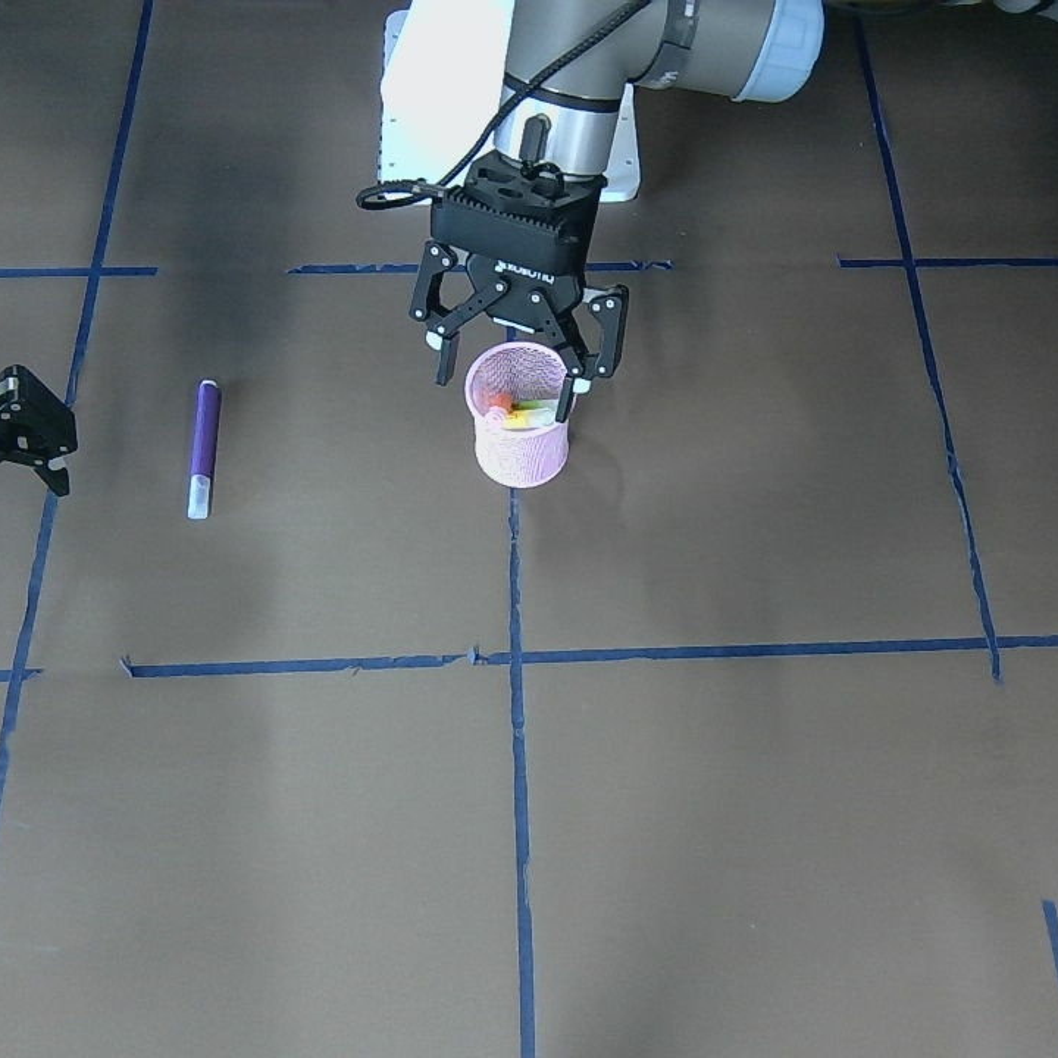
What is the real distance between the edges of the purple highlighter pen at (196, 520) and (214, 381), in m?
0.13
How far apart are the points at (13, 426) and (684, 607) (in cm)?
51.0
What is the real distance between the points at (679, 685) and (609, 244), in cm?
45.4
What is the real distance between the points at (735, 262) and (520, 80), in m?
0.45
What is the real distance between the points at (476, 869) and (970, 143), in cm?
89.7
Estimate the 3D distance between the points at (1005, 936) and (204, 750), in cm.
62.7
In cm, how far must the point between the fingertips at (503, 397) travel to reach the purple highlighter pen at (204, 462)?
30.5
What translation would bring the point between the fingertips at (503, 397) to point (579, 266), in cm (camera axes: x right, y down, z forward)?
5.7, -7.7, -7.3
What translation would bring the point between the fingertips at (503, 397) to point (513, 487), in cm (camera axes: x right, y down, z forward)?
-0.3, 5.9, 14.9
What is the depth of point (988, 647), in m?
0.85
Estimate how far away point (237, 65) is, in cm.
108.6
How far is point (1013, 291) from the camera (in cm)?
101.0
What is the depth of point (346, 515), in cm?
88.0
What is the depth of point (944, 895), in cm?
77.4
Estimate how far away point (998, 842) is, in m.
0.79
